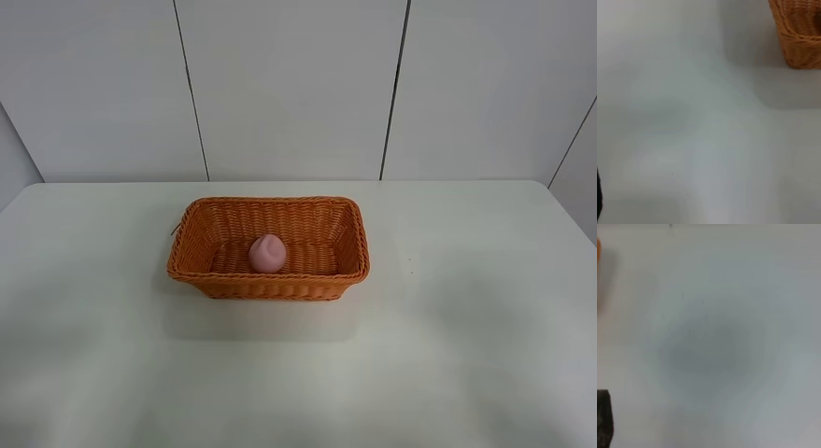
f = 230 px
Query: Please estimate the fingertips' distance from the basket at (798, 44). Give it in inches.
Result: 11.7 inches
